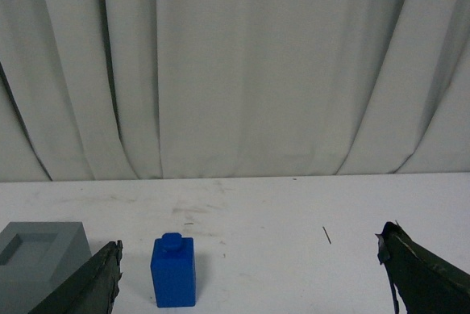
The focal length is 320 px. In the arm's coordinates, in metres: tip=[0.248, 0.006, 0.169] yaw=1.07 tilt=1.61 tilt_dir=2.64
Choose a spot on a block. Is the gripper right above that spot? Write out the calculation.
Block: pixel (31, 257)
Where the gripper would land: below the picture
Gap right in the picture ~ -0.212 m
Gap up in the picture ~ 0.189 m
Picture right, in the arm's axes = (cos(yaw), sin(yaw)) = (cos(1.07), sin(1.07)) = (0.480, 0.877)
Picture up, in the arm's axes = (-sin(yaw), cos(yaw)) = (-0.877, 0.480)
Move = gap right * picture right + gap up * picture up = -0.212 * (0.480, 0.877) + 0.189 * (-0.877, 0.480) = (-0.268, -0.095) m
New position = tip + move = (0.248, 0.006) + (-0.268, -0.095) = (-0.020, -0.089) m
Length of the move = sqrt((-0.268)**2 + (-0.095)**2) = 0.284 m
Lined up (within 0.02 m)? 0.284 >= 0.02, so no
